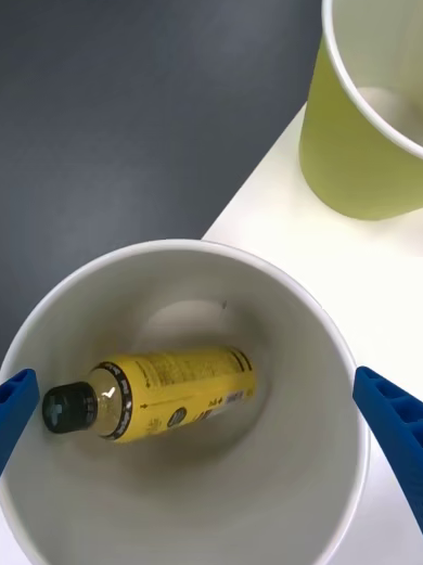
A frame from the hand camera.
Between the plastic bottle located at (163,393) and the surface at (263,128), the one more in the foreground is the plastic bottle located at (163,393).
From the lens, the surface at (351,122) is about twenty-seven centimetres away.
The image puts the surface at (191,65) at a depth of one hundred twenty-four centimetres.
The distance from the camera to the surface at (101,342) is thirty-six centimetres.
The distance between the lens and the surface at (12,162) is one hundred twenty-four centimetres.
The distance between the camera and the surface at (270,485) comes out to thirty-two centimetres.
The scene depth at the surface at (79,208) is one hundred twenty-two centimetres.
